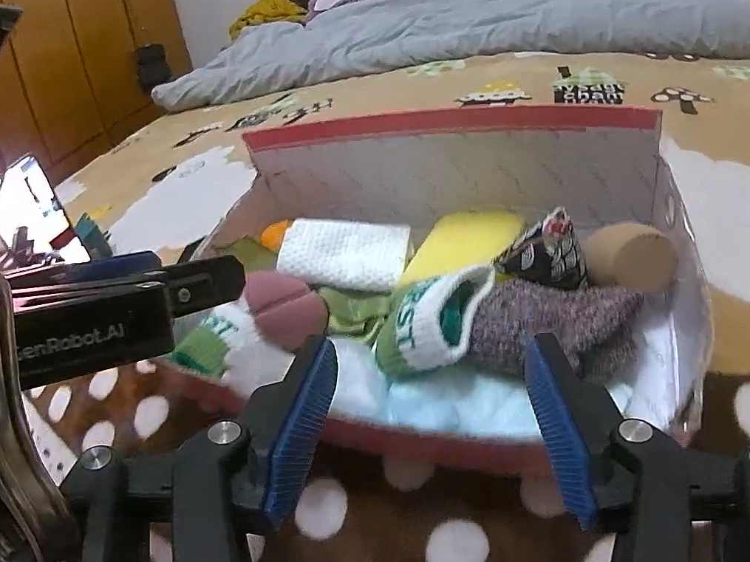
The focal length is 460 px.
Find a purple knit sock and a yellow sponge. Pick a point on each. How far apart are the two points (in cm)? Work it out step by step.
Purple knit sock: at (590, 323), depth ≈ 16.3 cm
Yellow sponge: at (467, 239), depth ≈ 25.7 cm
Gap in the image plane ≈ 5.0 cm
Depth gap = 25.7 − 16.3 = 9.4 cm
Total distance = √(gap in the image plane² + depth gap²) = √(5.0² + 9.4²) = 10.6 cm
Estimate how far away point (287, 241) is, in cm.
26.7
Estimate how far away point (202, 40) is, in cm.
238.1
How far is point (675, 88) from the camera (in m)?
0.56
